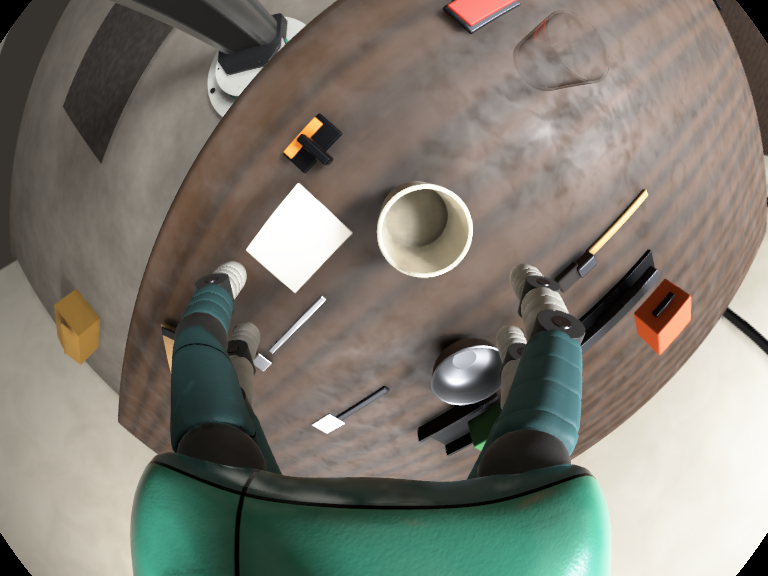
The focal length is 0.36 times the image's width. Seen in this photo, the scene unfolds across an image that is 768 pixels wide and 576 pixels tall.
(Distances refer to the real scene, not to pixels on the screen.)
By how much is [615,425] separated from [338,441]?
656 mm

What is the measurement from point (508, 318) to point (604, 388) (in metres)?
0.32

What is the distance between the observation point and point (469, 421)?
1.090 ft

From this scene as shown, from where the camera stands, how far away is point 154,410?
0.40m

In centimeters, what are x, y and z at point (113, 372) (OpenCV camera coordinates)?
(-244.1, 76.2, 152.5)

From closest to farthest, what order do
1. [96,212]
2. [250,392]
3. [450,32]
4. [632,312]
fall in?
[250,392] → [450,32] → [632,312] → [96,212]

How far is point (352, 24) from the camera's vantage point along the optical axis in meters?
0.16

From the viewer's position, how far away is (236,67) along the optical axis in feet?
2.05

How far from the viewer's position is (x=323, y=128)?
20.6 cm

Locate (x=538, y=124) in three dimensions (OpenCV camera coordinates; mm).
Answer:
(149, -157, 202)

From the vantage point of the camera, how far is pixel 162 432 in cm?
44.5

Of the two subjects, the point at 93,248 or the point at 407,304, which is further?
the point at 93,248

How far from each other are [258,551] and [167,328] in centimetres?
40.2

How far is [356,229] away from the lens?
0.824ft

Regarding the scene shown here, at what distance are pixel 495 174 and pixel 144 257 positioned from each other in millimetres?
1641

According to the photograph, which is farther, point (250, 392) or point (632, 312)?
point (632, 312)

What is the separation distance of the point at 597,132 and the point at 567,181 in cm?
7.5

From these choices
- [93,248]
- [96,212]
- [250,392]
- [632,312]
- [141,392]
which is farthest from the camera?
[93,248]

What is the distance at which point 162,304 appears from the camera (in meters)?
0.29

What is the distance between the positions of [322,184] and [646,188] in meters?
0.39

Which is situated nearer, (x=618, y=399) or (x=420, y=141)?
(x=420, y=141)

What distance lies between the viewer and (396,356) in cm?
31.7

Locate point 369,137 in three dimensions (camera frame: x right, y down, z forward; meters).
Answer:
(-0.013, -0.131, 0.214)
